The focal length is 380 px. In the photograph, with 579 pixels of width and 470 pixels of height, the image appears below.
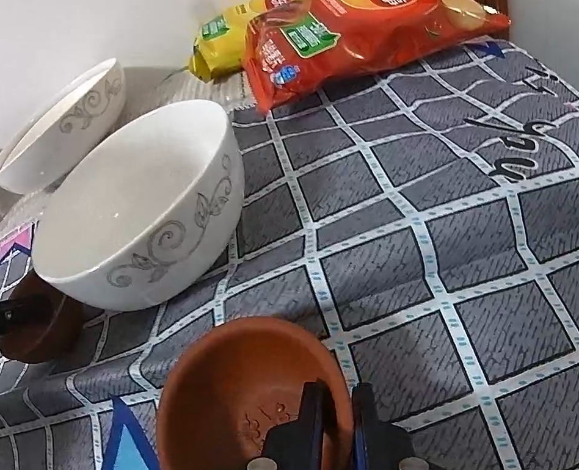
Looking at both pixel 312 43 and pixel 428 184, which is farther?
pixel 312 43

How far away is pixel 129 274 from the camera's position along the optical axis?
5.52 inches

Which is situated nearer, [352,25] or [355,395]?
[355,395]

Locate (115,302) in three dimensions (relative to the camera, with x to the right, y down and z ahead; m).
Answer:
(-0.078, 0.027, 0.153)

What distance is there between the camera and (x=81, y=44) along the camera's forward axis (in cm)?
40.4

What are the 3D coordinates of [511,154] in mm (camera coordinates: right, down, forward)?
(101, -42, 152)

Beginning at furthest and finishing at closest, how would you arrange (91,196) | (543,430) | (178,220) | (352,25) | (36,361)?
(352,25), (91,196), (36,361), (178,220), (543,430)

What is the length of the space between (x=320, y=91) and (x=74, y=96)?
1.177 feet

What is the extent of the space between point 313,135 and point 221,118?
0.069m

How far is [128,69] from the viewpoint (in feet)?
1.462

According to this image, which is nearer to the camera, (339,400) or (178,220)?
(339,400)

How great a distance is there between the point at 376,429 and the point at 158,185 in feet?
0.605

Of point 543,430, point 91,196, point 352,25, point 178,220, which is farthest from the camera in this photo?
point 352,25

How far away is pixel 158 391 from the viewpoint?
0.490 feet

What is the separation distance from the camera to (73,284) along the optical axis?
136 mm

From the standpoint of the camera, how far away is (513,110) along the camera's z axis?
0.186m

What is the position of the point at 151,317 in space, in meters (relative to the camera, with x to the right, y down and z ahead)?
(-0.072, 0.040, 0.182)

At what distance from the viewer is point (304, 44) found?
0.236m

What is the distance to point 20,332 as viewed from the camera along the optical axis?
18.4 cm

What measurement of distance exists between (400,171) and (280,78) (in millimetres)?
109

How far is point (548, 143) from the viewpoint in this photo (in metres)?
0.147

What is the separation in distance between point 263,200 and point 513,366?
5.95 inches

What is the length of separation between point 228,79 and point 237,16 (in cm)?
7.4
